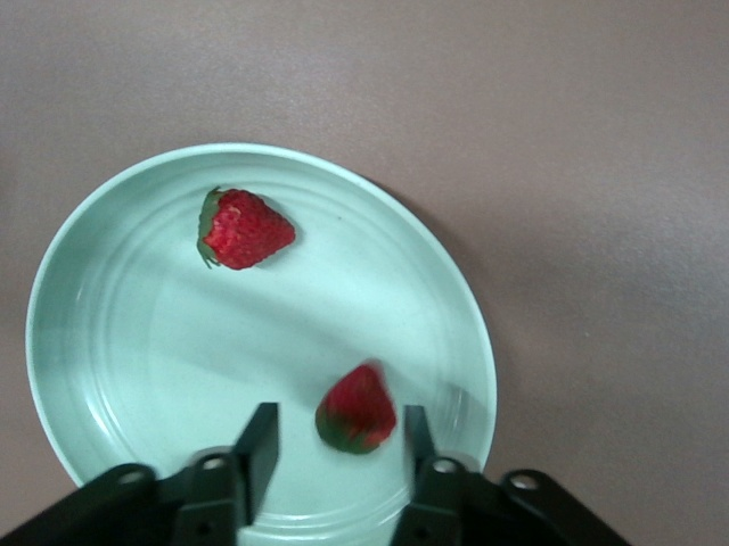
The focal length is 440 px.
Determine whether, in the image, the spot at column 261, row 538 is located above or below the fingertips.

below

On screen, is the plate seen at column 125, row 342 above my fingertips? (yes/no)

yes

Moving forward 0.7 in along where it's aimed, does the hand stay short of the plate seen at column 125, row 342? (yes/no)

yes

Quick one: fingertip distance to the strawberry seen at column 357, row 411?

0.017 m

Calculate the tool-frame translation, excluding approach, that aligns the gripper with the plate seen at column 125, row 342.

0.102 m left, 0.029 m up

